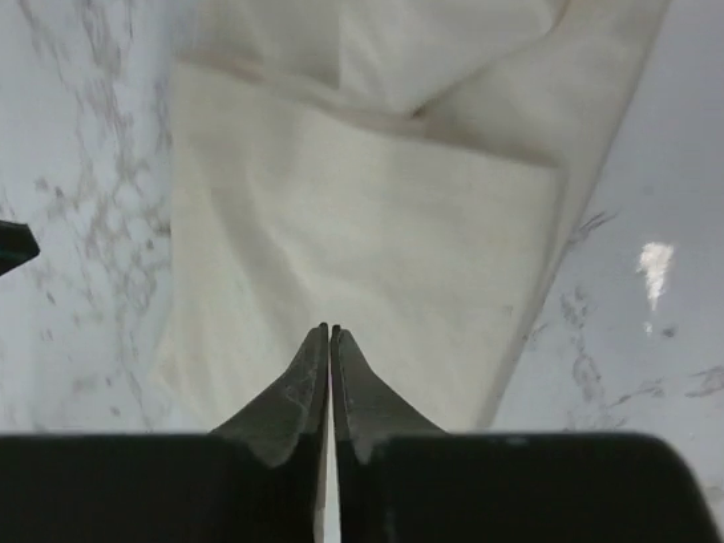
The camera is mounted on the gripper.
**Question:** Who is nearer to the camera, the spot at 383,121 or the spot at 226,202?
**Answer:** the spot at 383,121

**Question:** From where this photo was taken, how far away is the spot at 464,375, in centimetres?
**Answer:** ~27.1 centimeters

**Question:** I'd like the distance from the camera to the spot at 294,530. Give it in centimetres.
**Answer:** ~5.6 centimeters

